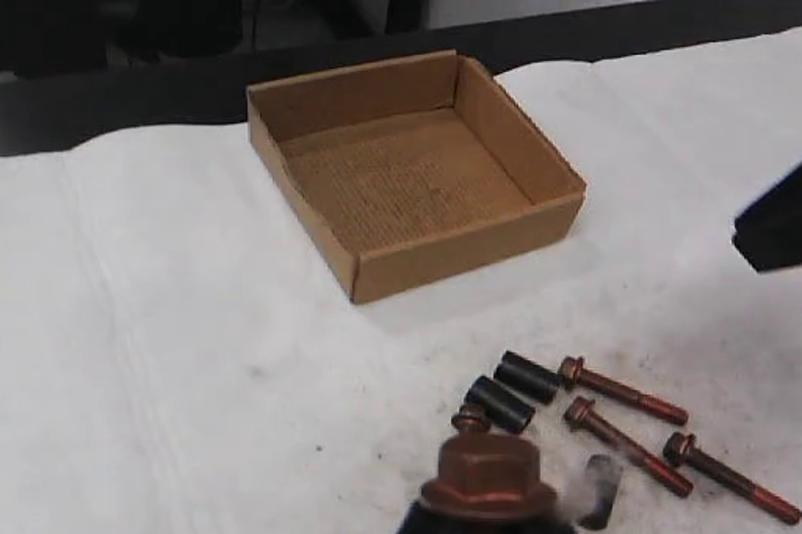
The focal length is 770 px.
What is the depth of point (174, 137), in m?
0.479
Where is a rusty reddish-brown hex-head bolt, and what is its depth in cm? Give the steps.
Pixel: (682, 450)
Edges: (670, 440), (787, 523)
Size in pixels = √((787 - 670)² + (523 - 440)²) = 143 px
Actual size ≈ 7.1 cm
Depth = focal length × actual size / size in pixels = 770 × 7.1 / 143 = 38.2 cm
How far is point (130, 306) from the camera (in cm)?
40.0
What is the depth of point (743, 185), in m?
0.566
